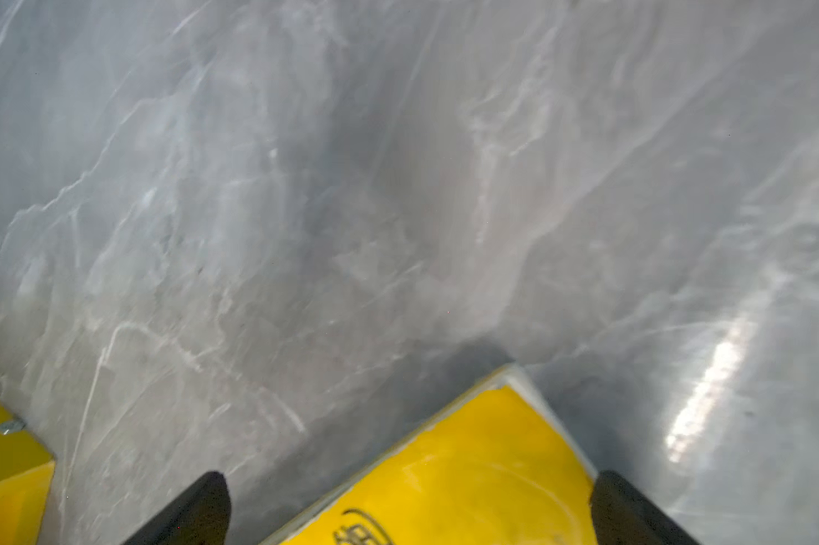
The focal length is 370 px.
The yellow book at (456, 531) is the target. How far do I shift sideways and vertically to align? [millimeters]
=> 15 right / 24 down
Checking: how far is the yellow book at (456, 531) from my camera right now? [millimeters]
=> 110
